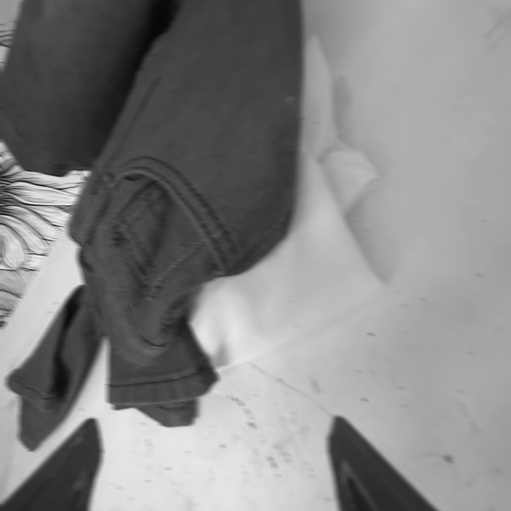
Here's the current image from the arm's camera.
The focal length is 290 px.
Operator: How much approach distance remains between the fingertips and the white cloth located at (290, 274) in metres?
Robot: 0.074
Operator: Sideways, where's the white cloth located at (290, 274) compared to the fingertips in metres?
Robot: 0.043 to the right
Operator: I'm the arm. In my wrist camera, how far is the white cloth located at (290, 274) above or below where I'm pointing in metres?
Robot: 0.017 up
